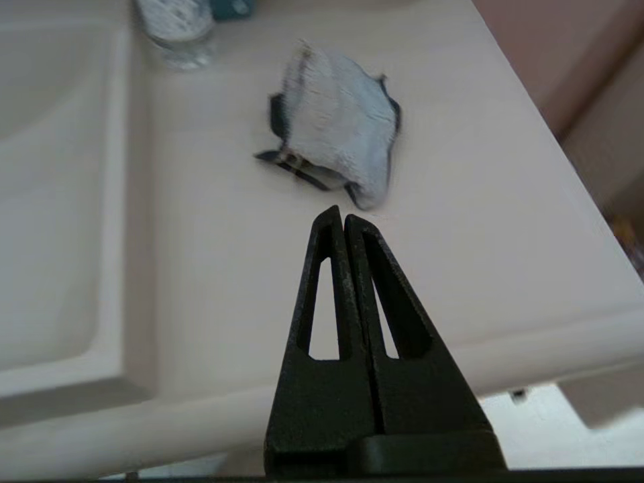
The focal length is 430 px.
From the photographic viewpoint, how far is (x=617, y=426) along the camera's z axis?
1.07m

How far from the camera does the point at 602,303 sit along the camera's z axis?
0.33 metres

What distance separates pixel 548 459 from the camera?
101.8 cm

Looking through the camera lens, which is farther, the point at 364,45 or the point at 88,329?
the point at 364,45

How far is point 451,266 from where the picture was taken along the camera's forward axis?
33.9 centimetres

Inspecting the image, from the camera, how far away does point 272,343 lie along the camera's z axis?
0.987 feet

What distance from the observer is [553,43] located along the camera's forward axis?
0.63m

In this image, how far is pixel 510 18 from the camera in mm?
584

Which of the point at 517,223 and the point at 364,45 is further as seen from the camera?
the point at 364,45

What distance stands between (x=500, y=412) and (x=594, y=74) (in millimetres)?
799

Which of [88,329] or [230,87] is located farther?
[230,87]

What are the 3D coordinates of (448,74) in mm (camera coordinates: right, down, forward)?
(129, -172, 443)

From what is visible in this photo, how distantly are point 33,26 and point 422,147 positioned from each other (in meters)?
0.36

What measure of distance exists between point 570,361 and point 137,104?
15.64 inches

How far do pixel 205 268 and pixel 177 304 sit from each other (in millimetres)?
33

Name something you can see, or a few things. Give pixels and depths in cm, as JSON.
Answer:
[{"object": "towel", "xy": [336, 127], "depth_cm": 32.1}]

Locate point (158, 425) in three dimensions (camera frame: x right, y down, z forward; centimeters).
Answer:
(-10.5, 11.8, 27.1)

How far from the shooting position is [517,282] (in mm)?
335
